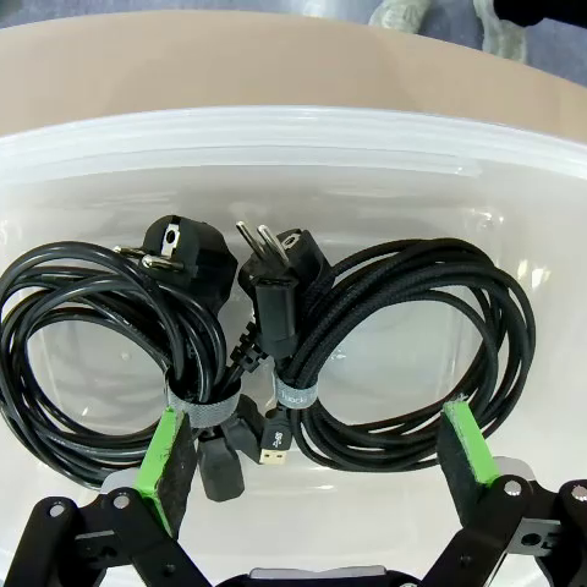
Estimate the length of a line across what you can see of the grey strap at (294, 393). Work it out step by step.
Physical size ≈ 1.8 cm
Edges: (274, 388), (315, 399)
Size in pixels = √((315 - 274)² + (399 - 388)²) = 42 px
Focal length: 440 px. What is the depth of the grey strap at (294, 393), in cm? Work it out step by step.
Distance = focal length · physical size / size in pixels = 440 · 1.8 / 42 = 18.9 cm
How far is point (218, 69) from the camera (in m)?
0.189
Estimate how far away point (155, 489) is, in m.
0.100
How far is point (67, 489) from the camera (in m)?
0.266
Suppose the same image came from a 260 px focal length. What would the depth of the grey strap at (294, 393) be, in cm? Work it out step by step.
Distance = focal length · physical size / size in pixels = 260 · 1.8 / 42 = 11.1 cm
